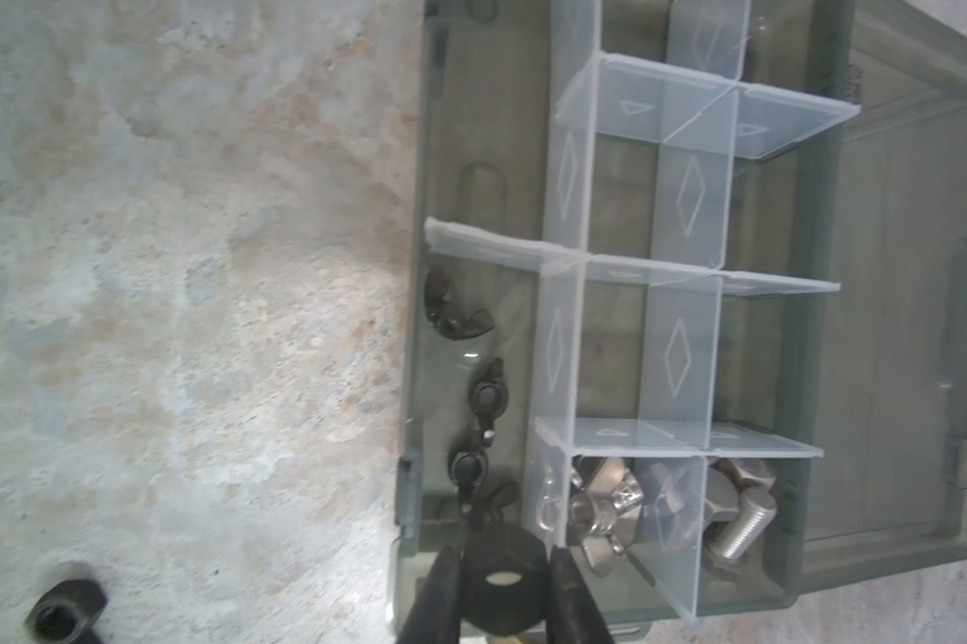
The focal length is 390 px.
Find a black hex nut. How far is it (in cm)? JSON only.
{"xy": [68, 607], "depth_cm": 16.5}
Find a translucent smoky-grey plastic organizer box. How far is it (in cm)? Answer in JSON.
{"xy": [682, 105], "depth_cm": 17.7}
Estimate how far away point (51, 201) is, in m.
0.164
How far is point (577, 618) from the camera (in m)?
0.070
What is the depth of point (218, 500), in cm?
18.2
